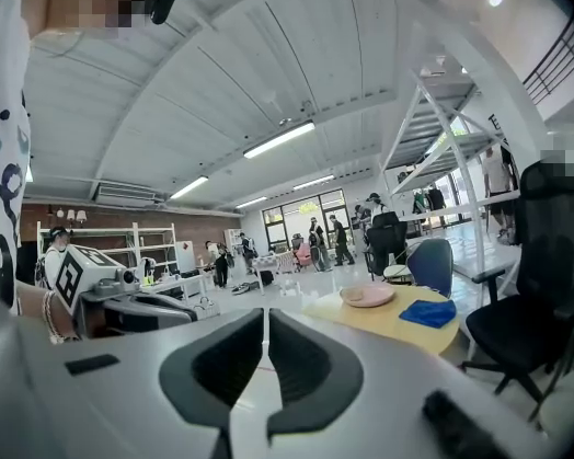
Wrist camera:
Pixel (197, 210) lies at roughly 468.7cm from the camera.
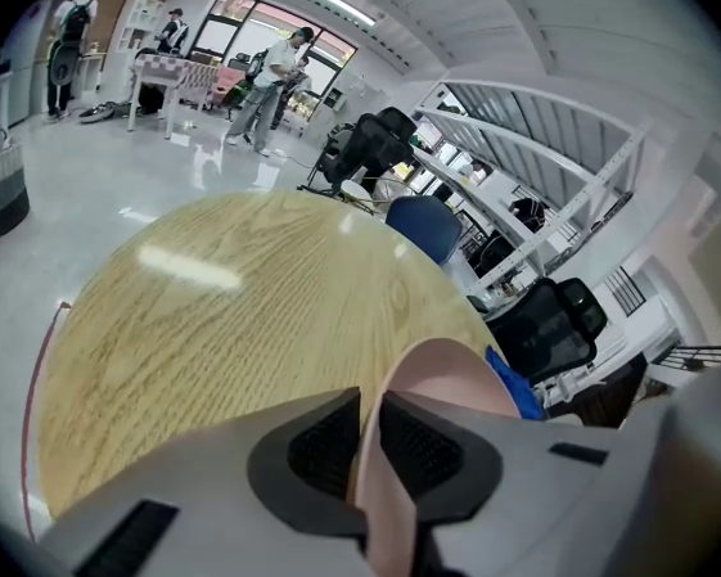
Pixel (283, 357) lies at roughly 11.1cm from the camera.
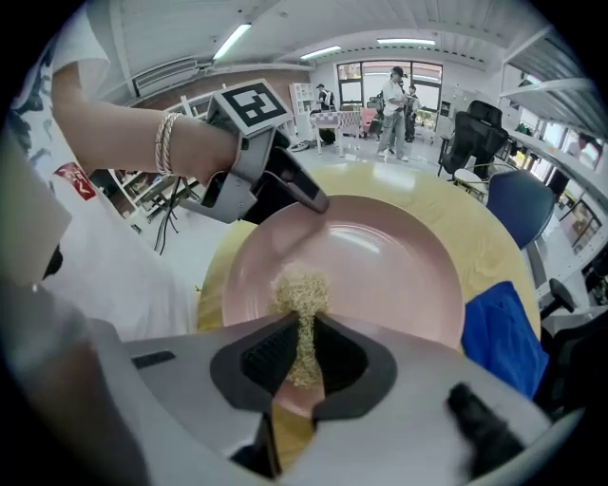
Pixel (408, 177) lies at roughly 28.9cm from the camera.
